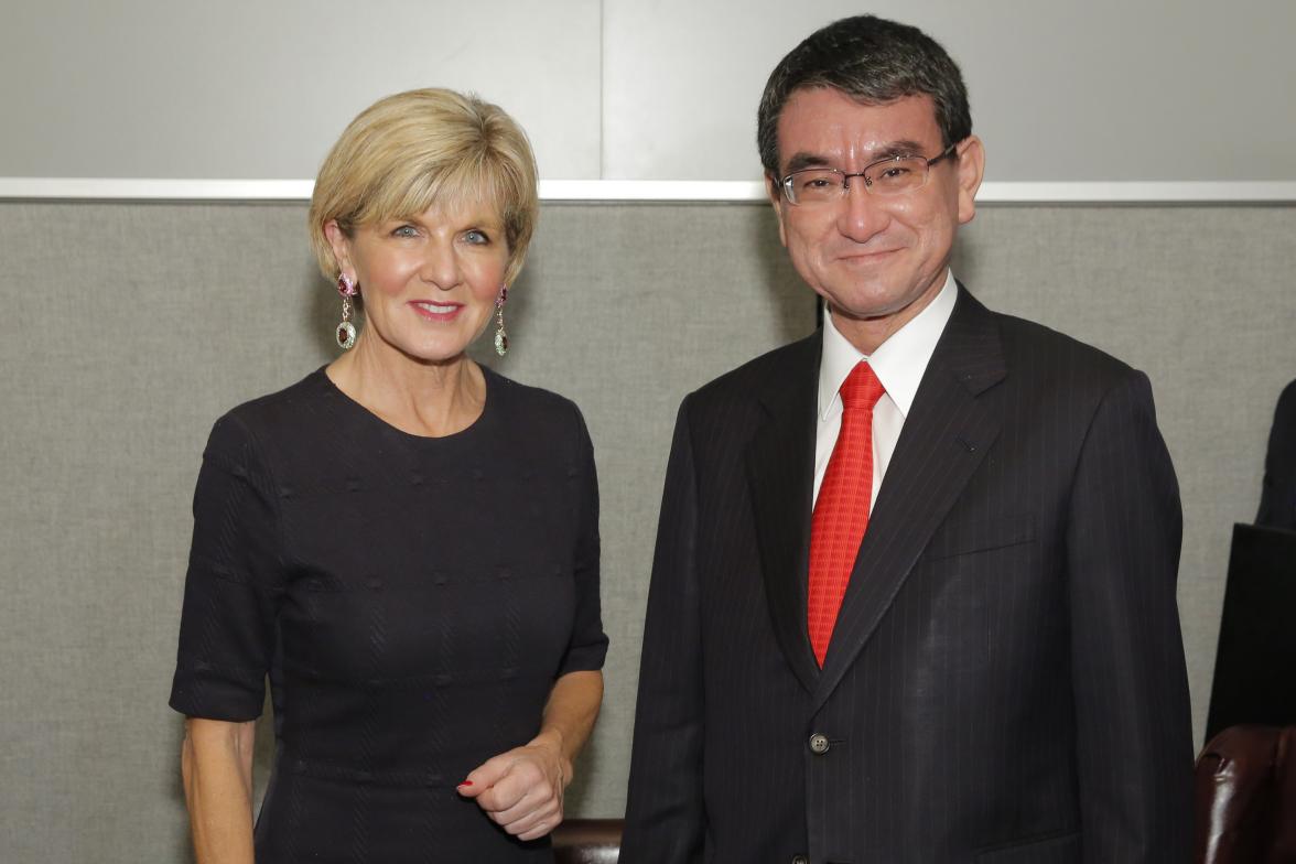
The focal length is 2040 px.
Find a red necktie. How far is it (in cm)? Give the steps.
Pixel: (842, 505)
Edges: (819, 663), (866, 363)
Size in pixels = √((866 - 819)² + (663 - 363)²) = 304 px
Physical size ≈ 23.8 cm
Depth = focal length × physical size / size in pixels = 2040 × 23.8 / 304 = 159.7 cm
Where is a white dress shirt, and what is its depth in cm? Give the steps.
Pixel: (892, 375)
Edges: (814, 499), (951, 273)
Size in pixels = √((951 - 814)² + (499 - 273)²) = 264 px
Physical size ≈ 21.0 cm
Depth = focal length × physical size / size in pixels = 2040 × 21.0 / 264 = 162.3 cm
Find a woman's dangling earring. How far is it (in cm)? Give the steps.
Pixel: (346, 312)
Edges: (345, 349), (346, 274)
Size in pixels = √((346 - 345)² + (349 - 274)²) = 75 px
Physical size ≈ 6.6 cm
Depth = focal length × physical size / size in pixels = 2040 × 6.6 / 75 = 179.5 cm
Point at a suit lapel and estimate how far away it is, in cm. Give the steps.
Pixel: (919, 479)
Edges: (818, 709), (989, 312)
Size in pixels = √((989 - 818)² + (709 - 312)²) = 432 px
Physical size ≈ 32.9 cm
Depth = focal length × physical size / size in pixels = 2040 × 32.9 / 432 = 155.4 cm
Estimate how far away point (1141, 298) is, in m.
2.259
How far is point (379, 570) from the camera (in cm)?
171.4
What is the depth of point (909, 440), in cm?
157.0
